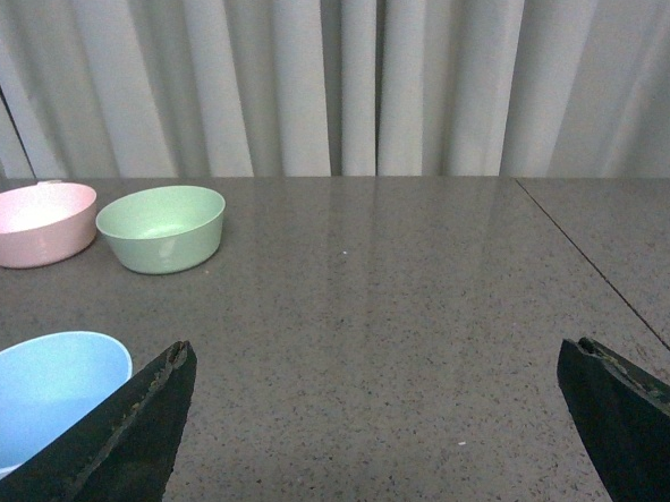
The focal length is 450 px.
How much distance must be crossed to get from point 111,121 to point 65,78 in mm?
78

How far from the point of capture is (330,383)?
29.9cm

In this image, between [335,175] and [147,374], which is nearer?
[147,374]

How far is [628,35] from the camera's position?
562mm

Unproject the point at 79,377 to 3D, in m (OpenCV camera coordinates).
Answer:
(-0.131, 0.065, 0.229)

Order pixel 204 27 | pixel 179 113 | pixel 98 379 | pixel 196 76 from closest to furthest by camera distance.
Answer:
pixel 98 379, pixel 204 27, pixel 196 76, pixel 179 113

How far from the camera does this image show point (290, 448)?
25.7 centimetres

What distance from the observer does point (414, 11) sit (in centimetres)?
52.4

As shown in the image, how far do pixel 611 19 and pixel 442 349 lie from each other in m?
0.49

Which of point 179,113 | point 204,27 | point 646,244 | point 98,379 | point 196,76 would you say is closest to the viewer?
point 98,379

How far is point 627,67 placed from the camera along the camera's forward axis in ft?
1.92

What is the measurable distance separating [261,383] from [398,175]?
1.355 ft

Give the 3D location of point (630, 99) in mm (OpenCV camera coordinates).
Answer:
(401, -206, 611)

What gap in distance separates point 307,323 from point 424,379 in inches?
3.93

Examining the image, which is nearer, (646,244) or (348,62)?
(646,244)

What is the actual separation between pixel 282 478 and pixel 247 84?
498 mm

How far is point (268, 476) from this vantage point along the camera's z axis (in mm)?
242

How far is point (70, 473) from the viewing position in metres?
0.06

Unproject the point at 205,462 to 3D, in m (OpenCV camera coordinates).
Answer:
(-0.072, 0.118, 0.249)

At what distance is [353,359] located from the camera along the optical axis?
1.042ft

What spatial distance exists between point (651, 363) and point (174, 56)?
0.60 metres

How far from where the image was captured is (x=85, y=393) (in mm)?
232

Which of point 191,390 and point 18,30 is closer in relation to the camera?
point 191,390
